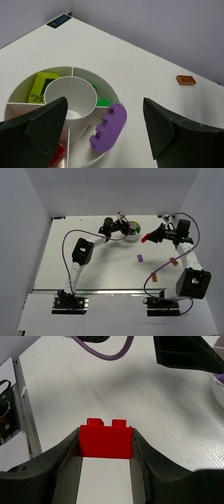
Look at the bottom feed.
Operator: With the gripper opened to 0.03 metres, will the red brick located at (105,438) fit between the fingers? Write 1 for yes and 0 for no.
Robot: 1
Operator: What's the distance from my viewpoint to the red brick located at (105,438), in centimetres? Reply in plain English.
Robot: The red brick located at (105,438) appears at a camera distance of 12.4 centimetres.
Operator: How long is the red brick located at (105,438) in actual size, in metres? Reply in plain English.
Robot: The longest measurement of the red brick located at (105,438) is around 0.033 metres.
